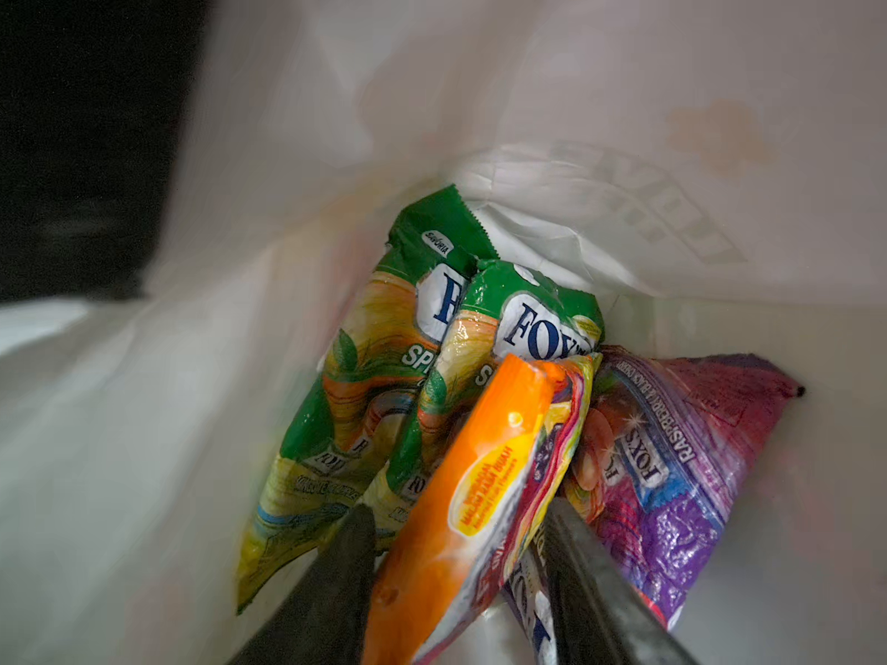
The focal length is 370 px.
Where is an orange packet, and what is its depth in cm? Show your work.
Location: (426, 587)
Endpoints: (420, 499), (502, 543)
Size in pixels = √((502 − 420)² + (543 − 499)²) = 93 px
Actual size ≈ 2.2 cm
Depth = focal length × actual size ÷ size in pixels = 370 × 2.2 ÷ 93 = 8.8 cm
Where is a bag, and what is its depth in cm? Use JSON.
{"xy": [526, 317], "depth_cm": 16.7}
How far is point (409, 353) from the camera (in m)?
0.176
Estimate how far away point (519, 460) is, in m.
0.092
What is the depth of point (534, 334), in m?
0.168
